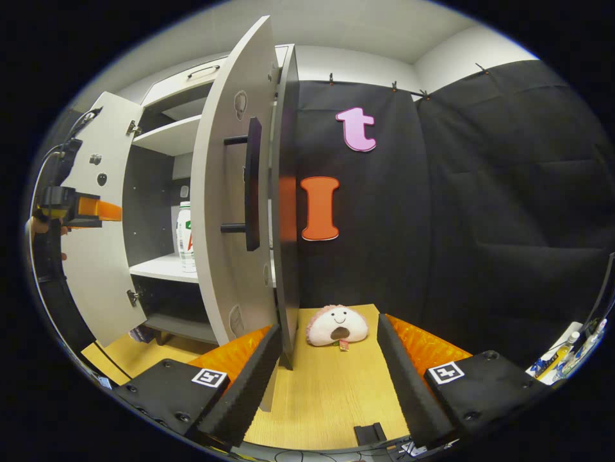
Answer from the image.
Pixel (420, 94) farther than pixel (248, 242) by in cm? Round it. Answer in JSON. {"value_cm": 72}
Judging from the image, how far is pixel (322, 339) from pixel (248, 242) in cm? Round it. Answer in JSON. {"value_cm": 60}
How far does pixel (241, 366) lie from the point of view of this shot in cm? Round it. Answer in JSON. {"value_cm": 8}
